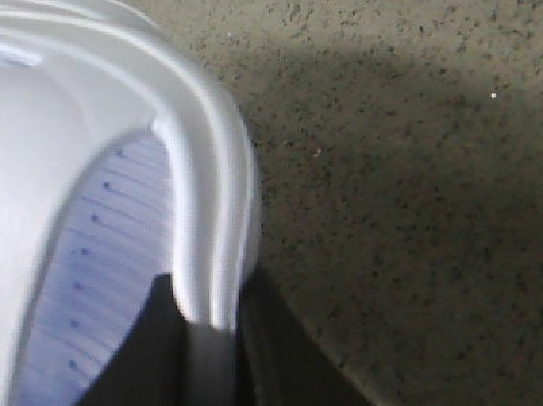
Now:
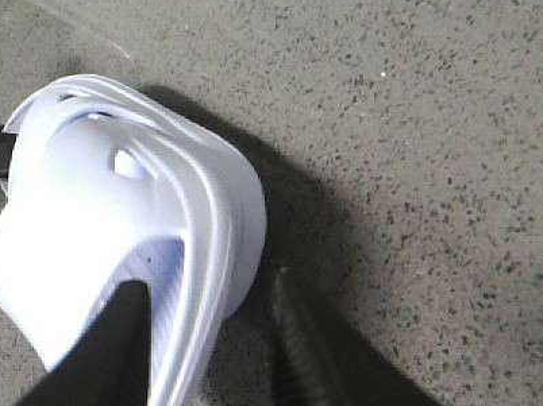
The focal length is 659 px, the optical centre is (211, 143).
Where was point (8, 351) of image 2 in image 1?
hidden
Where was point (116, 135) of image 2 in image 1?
moved
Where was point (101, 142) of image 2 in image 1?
moved
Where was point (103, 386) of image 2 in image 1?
on the gripper
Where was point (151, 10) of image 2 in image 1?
[186, 14]
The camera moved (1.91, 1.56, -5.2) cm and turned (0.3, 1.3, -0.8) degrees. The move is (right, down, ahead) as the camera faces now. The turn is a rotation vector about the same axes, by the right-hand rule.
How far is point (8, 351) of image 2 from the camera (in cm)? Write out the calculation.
Same point in image 1: hidden, so can't triangulate
Depth by eye: about 44.3 cm
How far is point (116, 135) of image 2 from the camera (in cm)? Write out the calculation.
Same point in image 1: it moved, so can't triangulate
Depth by eye: about 28.3 cm
